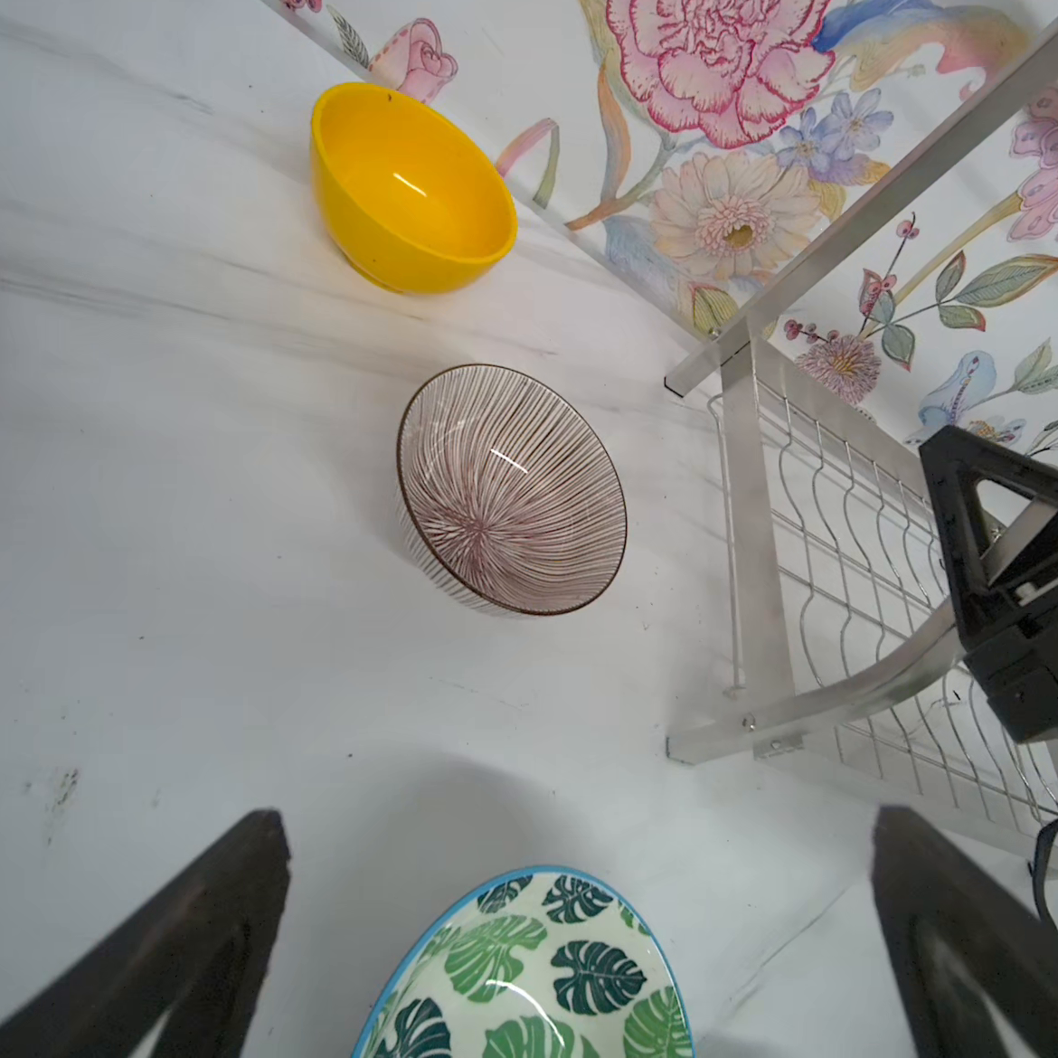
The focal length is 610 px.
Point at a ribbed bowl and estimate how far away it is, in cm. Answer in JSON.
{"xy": [509, 486], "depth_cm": 31.4}
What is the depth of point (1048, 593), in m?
0.19
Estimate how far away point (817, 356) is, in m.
0.61
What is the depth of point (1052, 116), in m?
0.44
